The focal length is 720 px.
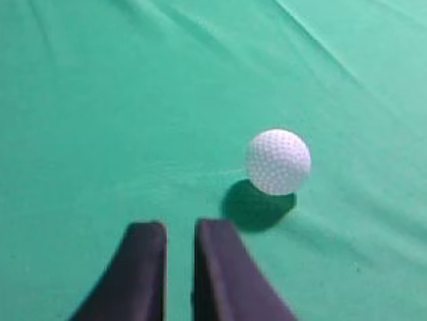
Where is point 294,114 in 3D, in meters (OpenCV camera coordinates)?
(0.059, -0.033, 0.522)

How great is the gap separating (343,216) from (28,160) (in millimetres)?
202

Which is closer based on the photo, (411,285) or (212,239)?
(212,239)

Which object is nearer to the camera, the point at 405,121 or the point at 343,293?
the point at 343,293

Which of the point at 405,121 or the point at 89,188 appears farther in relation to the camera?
the point at 405,121

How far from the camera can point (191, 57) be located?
58.5 cm

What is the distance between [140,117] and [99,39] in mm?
128

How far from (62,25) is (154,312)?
562mm

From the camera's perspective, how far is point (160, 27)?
0.63m

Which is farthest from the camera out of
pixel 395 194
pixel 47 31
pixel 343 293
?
pixel 47 31

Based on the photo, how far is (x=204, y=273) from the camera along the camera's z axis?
0.332 feet

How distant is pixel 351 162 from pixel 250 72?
12.8 cm

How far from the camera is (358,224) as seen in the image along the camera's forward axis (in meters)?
0.43

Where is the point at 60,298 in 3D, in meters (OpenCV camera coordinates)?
(-0.079, 0.071, 0.378)

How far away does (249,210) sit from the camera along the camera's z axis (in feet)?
1.44

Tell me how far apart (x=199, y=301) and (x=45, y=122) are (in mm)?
417

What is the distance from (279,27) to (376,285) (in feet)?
0.99

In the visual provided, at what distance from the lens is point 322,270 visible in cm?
40.3

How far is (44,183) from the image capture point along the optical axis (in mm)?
450

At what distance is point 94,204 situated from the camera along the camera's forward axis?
1.430 ft

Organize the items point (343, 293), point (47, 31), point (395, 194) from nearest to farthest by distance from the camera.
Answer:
point (343, 293) → point (395, 194) → point (47, 31)

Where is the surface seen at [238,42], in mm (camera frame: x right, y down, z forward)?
(22, -100, 609)

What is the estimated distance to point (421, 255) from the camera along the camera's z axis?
0.42 m
